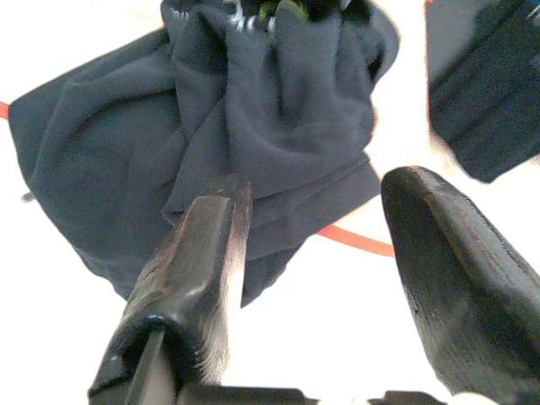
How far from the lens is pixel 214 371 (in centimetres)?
6.3

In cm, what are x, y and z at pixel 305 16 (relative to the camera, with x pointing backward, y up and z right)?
(-19.5, 10.6, 2.1)

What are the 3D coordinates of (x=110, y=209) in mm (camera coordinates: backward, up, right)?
(-207, -6, -98)

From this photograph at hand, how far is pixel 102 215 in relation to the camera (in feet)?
0.69

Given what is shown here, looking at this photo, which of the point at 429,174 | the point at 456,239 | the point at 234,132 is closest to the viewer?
the point at 456,239

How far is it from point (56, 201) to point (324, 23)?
0.623 ft

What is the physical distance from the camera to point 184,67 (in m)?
0.18

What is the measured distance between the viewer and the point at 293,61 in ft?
0.62

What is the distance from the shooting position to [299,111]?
0.19 metres

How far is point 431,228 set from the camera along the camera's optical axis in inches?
2.73

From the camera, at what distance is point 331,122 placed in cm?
18.7

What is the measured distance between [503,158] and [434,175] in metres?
0.95

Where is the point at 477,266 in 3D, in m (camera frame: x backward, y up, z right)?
(-0.057, -0.011, 0.035)

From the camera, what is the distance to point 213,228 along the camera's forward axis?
0.06m

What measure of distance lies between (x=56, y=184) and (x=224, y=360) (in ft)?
0.59

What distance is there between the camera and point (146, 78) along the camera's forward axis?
0.19 metres

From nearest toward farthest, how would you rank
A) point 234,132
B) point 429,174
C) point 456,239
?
point 456,239 < point 429,174 < point 234,132

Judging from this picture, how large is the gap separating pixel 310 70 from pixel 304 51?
0.037 ft

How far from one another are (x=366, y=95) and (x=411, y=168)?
0.449 ft

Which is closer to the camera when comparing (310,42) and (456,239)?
(456,239)

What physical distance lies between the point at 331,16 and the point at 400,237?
162 mm

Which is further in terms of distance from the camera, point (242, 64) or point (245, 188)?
point (242, 64)

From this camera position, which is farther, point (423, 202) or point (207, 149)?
point (207, 149)
